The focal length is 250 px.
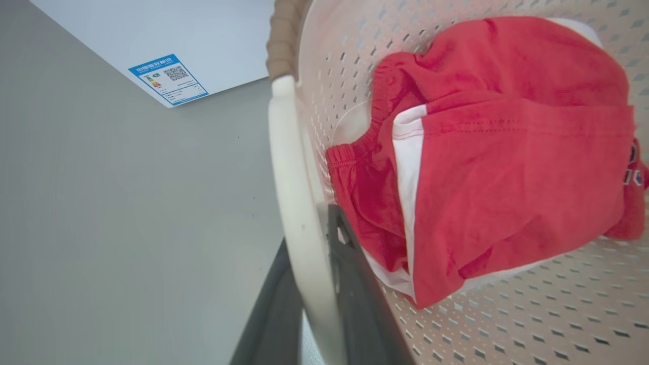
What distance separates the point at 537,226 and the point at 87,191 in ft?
1.932

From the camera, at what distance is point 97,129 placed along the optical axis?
414mm

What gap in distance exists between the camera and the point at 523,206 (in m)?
0.149

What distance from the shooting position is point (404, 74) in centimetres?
18.3

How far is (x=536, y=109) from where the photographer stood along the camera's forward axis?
5.82 inches

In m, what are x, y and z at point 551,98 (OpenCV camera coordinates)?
(0.162, -0.067, 0.170)

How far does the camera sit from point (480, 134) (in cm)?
15.2

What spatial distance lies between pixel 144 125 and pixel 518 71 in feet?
1.669

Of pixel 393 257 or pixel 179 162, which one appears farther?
pixel 179 162

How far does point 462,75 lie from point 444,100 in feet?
0.087

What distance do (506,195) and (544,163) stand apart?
0.031 meters

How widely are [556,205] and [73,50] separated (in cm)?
73.9

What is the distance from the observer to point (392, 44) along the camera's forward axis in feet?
0.591

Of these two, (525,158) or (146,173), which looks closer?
(525,158)

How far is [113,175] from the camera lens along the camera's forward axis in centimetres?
40.4

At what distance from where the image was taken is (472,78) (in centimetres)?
17.0

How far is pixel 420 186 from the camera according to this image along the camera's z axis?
161 millimetres

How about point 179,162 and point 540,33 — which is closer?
point 540,33

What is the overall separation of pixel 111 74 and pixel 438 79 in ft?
1.804

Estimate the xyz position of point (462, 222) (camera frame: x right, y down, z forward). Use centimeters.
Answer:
(8.7, 1.9, 15.5)

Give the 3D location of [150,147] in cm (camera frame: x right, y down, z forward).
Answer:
(-29.1, -7.5, 40.7)
